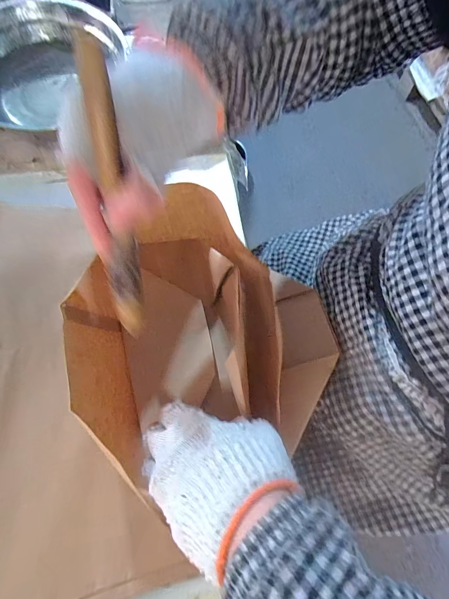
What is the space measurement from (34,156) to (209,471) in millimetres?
507

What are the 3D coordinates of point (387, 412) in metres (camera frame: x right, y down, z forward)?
(0.142, 0.097, 0.268)

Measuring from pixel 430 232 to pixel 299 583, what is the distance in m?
0.199

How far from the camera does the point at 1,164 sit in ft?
1.500

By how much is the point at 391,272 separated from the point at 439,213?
7.6cm

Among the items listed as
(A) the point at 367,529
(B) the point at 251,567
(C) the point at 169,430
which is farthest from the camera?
(A) the point at 367,529

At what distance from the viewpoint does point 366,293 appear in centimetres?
29.4

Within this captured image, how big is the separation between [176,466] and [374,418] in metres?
0.186

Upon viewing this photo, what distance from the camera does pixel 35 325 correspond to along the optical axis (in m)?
0.315

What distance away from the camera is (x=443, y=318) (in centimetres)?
18.8

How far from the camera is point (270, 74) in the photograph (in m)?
0.210

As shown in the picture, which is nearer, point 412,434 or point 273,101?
point 273,101

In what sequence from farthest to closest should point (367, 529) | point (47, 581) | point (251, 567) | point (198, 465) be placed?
point (367, 529) > point (47, 581) > point (198, 465) > point (251, 567)

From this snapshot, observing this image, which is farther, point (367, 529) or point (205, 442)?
point (367, 529)

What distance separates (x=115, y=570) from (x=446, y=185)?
0.374 m

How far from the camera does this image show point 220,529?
158mm

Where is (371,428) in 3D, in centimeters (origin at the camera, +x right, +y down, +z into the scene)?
(13.6, 12.0, 28.6)

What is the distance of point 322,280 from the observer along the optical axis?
0.354 meters

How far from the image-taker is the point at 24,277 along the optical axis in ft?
1.103

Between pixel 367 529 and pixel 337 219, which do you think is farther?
pixel 337 219

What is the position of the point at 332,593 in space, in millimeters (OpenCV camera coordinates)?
(43, 118, 124)

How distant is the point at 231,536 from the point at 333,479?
0.908 feet

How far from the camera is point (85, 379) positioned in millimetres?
246
